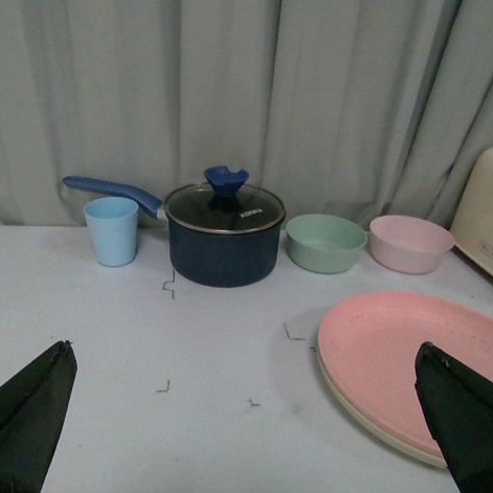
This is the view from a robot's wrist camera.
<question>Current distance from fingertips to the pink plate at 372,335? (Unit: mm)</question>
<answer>424mm</answer>
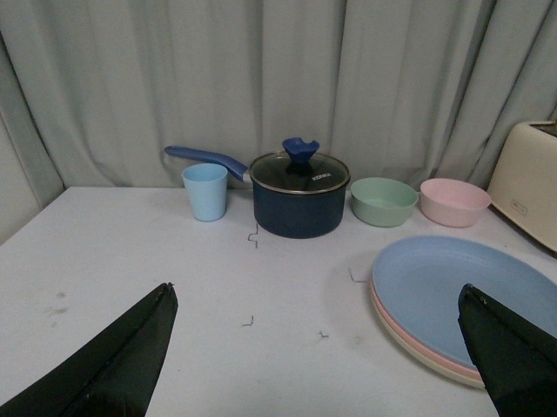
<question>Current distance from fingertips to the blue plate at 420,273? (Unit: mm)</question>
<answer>426mm</answer>
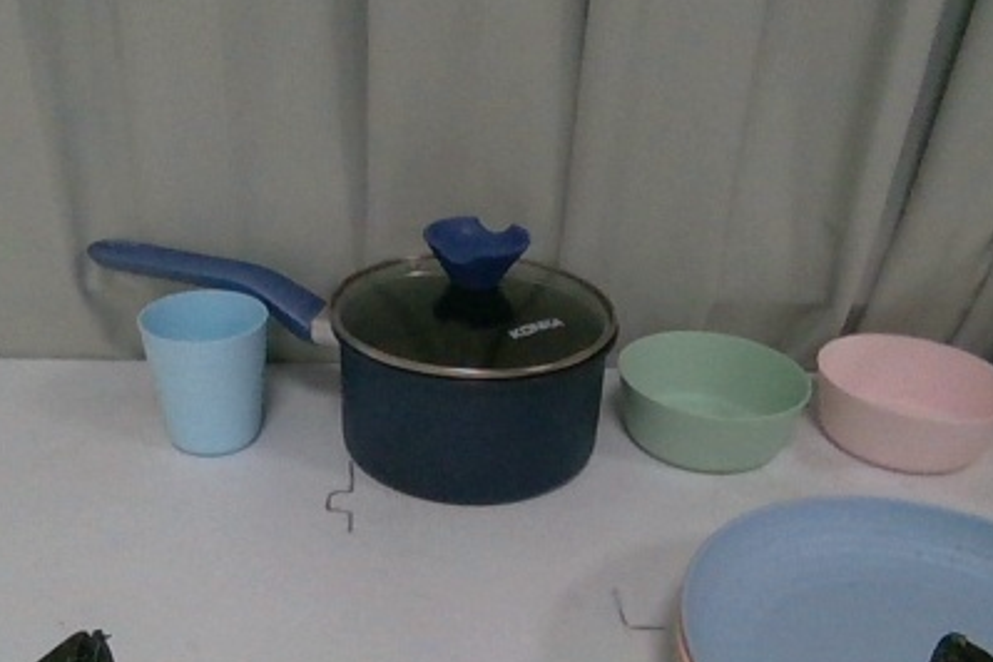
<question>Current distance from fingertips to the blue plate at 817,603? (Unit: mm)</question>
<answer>428mm</answer>
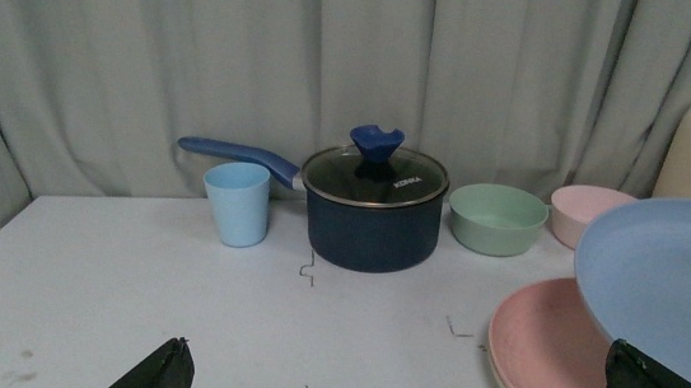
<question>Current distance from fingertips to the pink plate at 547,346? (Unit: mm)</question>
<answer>402mm</answer>
